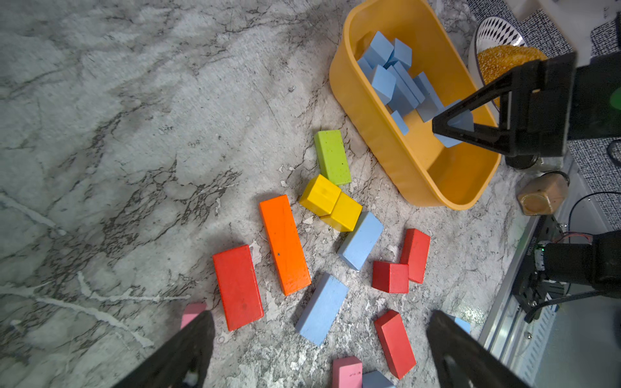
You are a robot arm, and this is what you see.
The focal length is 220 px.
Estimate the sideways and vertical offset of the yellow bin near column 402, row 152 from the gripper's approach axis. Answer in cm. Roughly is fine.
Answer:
9 centimetres right, then 2 centimetres up
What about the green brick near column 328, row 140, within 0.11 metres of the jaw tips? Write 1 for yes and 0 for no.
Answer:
0
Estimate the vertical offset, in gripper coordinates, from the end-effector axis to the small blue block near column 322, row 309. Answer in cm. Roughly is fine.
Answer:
10 centimetres down
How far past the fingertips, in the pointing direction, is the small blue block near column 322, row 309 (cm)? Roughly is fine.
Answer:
8 centimetres
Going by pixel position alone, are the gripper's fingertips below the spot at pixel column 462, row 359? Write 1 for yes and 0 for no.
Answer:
0
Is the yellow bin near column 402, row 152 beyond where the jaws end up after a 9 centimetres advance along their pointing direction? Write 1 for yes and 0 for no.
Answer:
1
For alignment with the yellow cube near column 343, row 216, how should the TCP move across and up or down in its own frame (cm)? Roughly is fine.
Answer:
3 centimetres right, then 3 centimetres down
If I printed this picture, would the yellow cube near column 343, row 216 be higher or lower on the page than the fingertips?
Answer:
higher
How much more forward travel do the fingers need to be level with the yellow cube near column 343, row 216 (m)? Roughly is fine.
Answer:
0.13 metres
